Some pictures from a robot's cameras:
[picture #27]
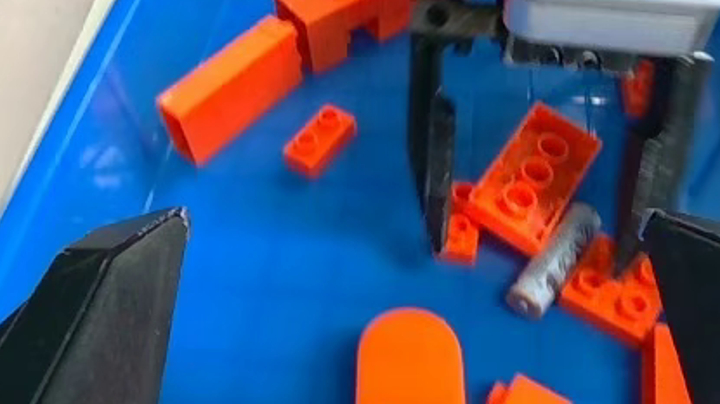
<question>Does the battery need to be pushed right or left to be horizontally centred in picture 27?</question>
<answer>Left.</answer>
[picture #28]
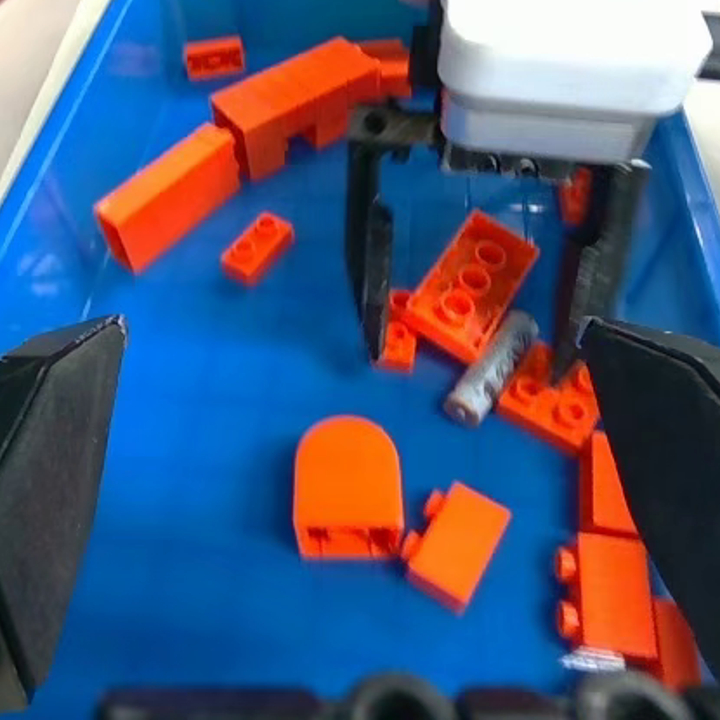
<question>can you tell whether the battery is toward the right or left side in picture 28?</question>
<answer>Right.</answer>
